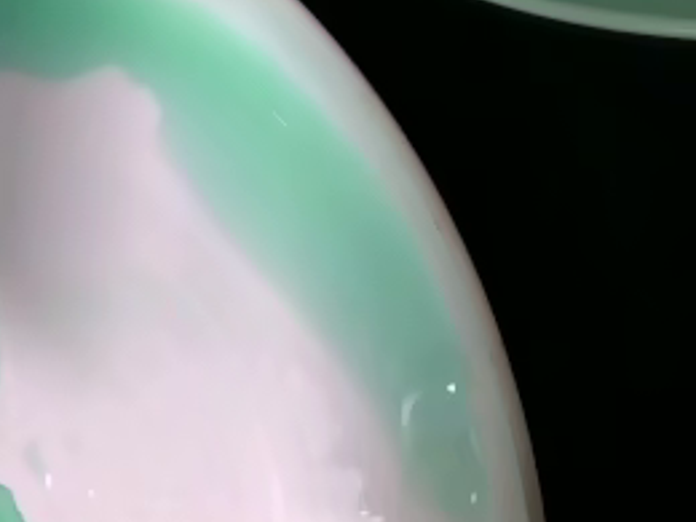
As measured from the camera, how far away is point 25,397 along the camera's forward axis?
14.0 centimetres

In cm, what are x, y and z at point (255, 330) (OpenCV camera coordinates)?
(-1.2, 1.0, 12.3)

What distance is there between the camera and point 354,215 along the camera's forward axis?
4.49 inches

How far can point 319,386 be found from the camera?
0.12 m

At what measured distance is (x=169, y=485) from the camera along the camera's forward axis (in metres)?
0.13

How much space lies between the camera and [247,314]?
4.85 inches

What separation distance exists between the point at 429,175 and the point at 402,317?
18 mm

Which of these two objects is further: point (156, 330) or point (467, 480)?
point (156, 330)

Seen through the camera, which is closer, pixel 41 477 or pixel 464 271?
pixel 464 271

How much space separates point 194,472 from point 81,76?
0.191 ft

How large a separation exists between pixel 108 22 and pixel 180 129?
0.02 meters

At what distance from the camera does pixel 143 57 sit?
126 millimetres

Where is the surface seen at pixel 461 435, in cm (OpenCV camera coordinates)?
(1.4, 2.2, 10.8)

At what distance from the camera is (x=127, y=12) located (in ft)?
0.41

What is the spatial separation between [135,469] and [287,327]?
3.3cm

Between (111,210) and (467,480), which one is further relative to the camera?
(111,210)

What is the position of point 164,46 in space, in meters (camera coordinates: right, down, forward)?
(-0.023, -0.028, 0.123)

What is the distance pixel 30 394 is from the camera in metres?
0.14

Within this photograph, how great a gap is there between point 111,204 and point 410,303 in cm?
4.8

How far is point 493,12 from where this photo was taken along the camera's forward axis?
0.11 meters
